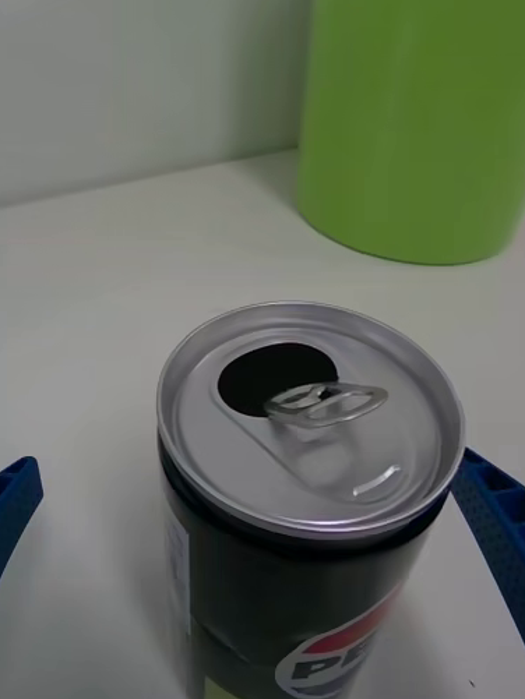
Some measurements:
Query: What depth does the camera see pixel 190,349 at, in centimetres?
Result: 10.4 cm
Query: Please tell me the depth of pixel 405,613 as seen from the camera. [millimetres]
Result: 173 mm
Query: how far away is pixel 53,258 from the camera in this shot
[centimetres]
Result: 29.9 cm
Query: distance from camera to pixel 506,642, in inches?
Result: 6.6 in
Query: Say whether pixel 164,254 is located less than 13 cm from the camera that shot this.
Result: No
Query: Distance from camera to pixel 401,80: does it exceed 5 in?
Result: Yes
